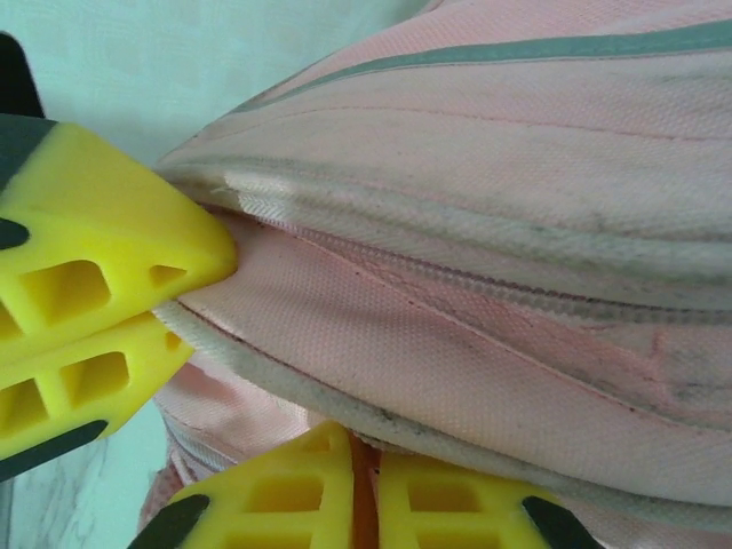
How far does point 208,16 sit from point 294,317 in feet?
1.340

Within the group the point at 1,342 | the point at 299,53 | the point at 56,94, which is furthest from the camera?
the point at 299,53

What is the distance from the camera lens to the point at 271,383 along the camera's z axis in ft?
0.247

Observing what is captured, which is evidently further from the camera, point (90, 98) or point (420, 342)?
point (90, 98)

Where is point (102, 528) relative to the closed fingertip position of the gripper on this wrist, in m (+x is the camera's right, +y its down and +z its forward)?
(-0.160, 0.116, 0.177)

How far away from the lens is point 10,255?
0.198 feet

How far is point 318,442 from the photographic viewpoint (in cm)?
8.3

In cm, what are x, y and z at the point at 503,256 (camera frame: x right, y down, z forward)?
(2.0, -0.3, 6.6)

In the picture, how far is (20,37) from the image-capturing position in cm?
33.1

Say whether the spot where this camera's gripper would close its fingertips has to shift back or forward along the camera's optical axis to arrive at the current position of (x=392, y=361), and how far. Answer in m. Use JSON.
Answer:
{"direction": "back", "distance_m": 0.022}

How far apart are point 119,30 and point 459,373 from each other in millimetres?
420

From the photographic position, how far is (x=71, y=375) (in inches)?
3.06

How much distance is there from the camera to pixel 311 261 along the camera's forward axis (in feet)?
0.271

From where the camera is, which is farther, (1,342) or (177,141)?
(177,141)

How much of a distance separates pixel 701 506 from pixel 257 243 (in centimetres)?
8.7

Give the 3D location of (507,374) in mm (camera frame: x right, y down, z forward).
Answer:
(22, 15, 70)

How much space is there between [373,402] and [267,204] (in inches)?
1.59

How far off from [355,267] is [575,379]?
4.0 cm

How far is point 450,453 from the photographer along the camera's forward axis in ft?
0.226

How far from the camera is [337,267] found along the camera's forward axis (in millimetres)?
80

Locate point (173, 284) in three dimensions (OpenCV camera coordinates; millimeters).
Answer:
(-33, 1, 78)

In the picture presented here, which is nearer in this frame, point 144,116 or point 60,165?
point 60,165

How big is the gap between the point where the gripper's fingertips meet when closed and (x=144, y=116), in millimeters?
405

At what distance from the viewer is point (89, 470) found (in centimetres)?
30.7

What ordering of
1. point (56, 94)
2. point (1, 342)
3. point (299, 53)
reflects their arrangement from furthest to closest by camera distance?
point (299, 53), point (56, 94), point (1, 342)

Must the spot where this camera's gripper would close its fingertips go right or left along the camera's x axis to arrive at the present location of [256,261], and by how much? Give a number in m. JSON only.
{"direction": "left", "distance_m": 0.022}
